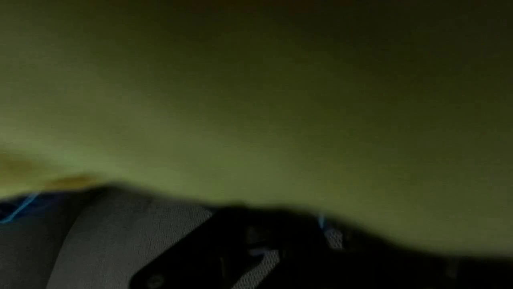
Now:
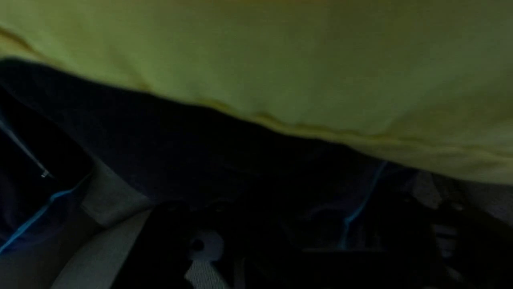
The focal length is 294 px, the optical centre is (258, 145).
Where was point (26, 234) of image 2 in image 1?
[36, 200]
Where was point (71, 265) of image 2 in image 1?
[79, 224]
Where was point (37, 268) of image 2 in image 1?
[46, 227]
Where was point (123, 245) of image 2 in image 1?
[133, 209]
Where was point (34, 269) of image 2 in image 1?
[43, 228]
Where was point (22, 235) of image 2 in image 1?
[33, 201]
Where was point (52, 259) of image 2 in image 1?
[59, 219]
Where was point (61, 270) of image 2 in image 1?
[69, 228]
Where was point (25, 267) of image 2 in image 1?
[34, 227]
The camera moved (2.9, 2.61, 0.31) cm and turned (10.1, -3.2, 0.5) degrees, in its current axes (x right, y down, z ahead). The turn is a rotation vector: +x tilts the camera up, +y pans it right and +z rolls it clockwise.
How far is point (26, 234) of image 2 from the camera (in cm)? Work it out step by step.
Match in image 1: (36, 200)
Lens distortion: small
Without the rotation = (36, 200) rotated by (-10.1, 3.2, -0.5) degrees = (51, 255)
Disparity in x = 51 - 26 = 25 px
Pixels from centre = 51 - 258 = -207 px
Depth = (focal length * move right - pixels from centre * move ahead) / disparity = (294 * 2.9 - (-207) * 0.31) / 25 = (852.6 - (-64.17)) / 25 = 916.77 / 25 = 36.7 cm
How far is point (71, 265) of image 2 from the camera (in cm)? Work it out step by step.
Match in image 1: (79, 224)
Lens distortion: small
Without the rotation = (79, 224) rotated by (-10.1, 3.2, -0.5) degrees = (91, 281)
Disparity in x = 91 - 71 = 20 px
Pixels from centre = 91 - 258 = -167 px
Depth = (focal length * move right - pixels from centre * move ahead) / disparity = (294 * 2.9 - (-167) * 0.31) / 20 = (852.6 - (-51.77)) / 20 = 904.37 / 20 = 45.2 cm
